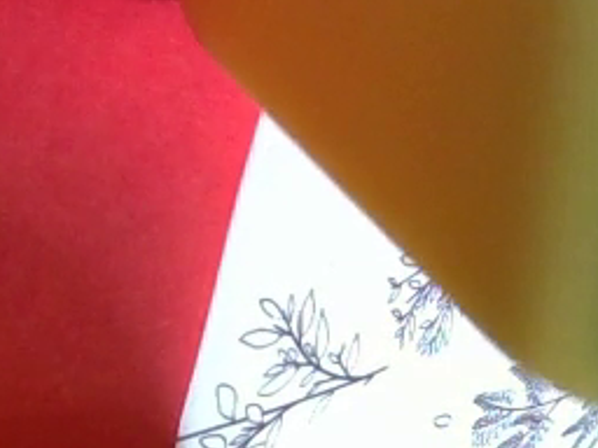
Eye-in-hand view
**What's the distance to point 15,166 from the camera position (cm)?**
approximately 6.7 centimeters

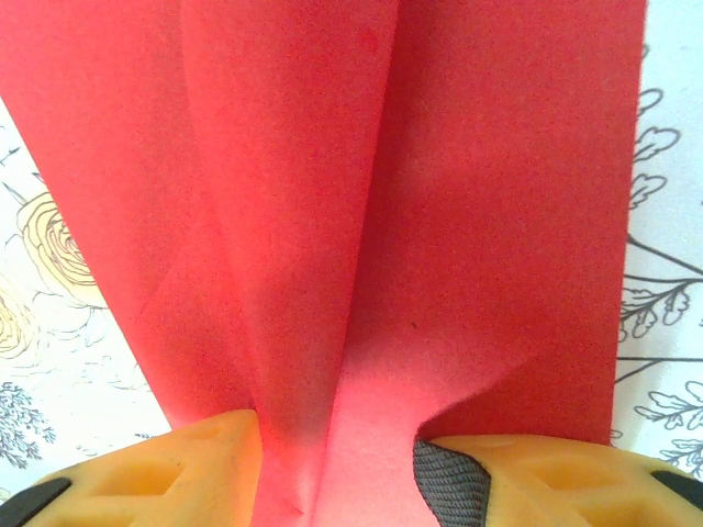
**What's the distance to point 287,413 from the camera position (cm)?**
approximately 7.9 centimeters

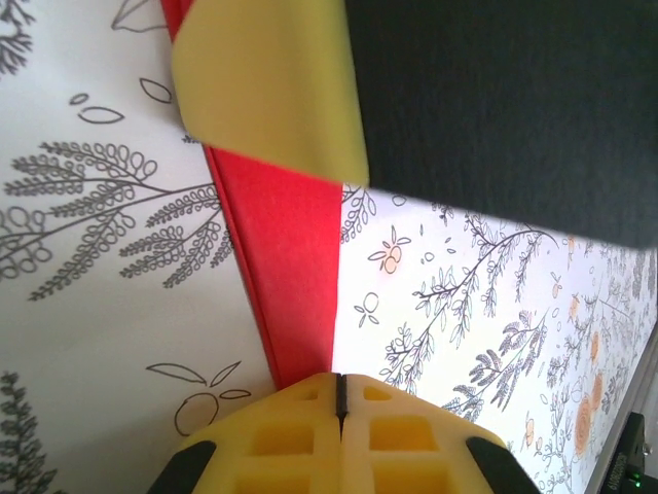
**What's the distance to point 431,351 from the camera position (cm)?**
approximately 13.2 centimeters

